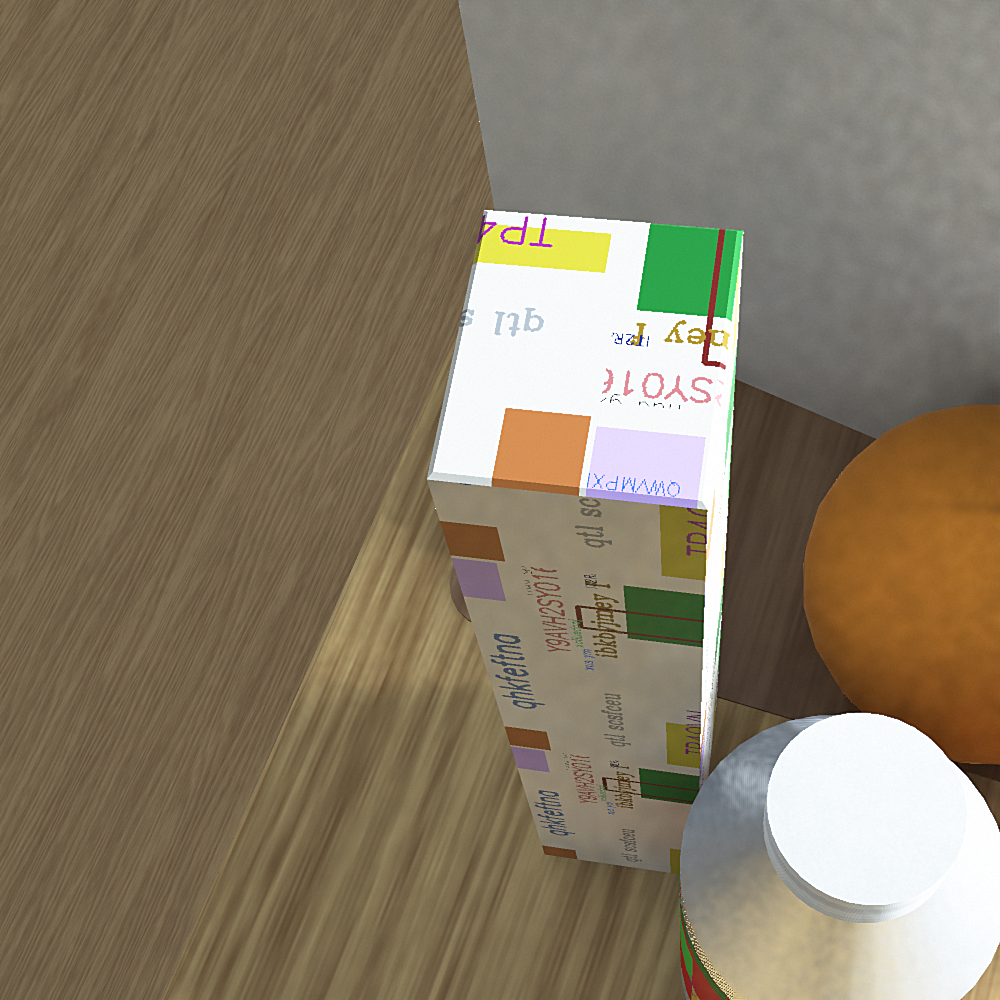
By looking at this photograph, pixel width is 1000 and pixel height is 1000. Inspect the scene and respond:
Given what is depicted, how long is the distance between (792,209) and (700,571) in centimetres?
16.2

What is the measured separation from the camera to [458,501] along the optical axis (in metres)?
0.209

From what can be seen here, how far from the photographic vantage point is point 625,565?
0.218 metres

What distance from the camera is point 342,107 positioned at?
1.344 m

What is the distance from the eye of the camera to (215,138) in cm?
134.3

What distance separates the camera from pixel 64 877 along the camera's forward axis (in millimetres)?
1071

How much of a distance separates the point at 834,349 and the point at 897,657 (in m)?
0.093

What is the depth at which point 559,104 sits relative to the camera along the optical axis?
0.367 metres

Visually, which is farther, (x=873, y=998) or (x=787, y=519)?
(x=787, y=519)

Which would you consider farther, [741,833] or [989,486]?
[989,486]

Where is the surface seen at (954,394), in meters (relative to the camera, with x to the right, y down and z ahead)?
(0.109, -0.025, 0.382)

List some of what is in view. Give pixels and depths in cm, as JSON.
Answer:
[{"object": "bottle", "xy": [838, 868], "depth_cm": 24.0}]

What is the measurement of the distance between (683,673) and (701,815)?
42mm

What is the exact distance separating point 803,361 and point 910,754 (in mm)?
176

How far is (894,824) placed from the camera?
24.2cm

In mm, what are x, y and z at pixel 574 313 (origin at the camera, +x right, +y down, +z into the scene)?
(10, -25, 212)

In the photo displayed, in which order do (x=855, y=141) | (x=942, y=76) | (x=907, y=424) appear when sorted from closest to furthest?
(x=942, y=76)
(x=855, y=141)
(x=907, y=424)

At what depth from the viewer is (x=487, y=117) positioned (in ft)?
1.272
